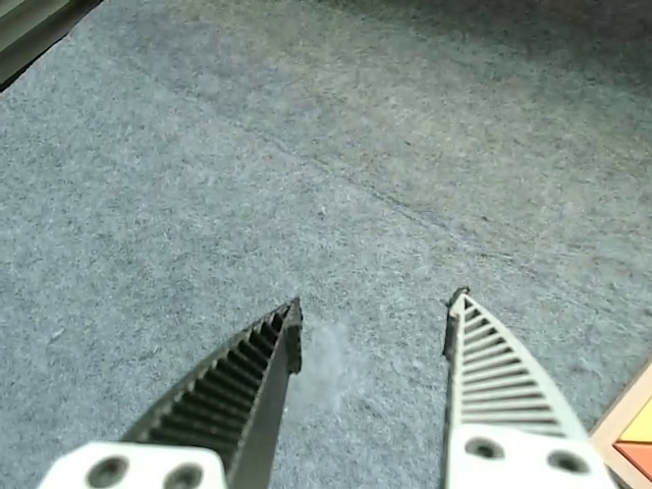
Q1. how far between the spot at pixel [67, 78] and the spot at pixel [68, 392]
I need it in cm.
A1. 26.7 cm.

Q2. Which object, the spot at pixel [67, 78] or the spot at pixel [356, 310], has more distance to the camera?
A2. The spot at pixel [67, 78].

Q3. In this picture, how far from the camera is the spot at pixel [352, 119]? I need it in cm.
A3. 35.1 cm.

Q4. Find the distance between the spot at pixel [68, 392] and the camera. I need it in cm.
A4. 27.8 cm.

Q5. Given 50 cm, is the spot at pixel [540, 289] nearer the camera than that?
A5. Yes.

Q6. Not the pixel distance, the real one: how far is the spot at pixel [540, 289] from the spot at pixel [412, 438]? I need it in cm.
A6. 11.9 cm.

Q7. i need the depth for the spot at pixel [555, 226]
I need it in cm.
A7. 29.9 cm.

